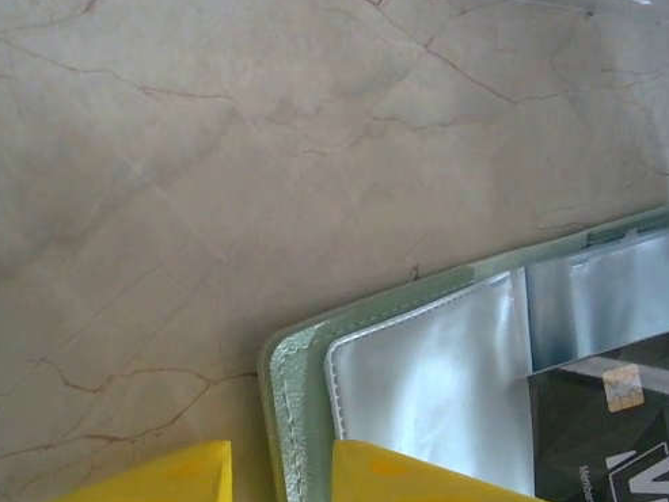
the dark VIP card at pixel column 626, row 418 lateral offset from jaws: right by 8.2 centimeters
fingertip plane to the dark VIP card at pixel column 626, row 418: 2.9 centimeters
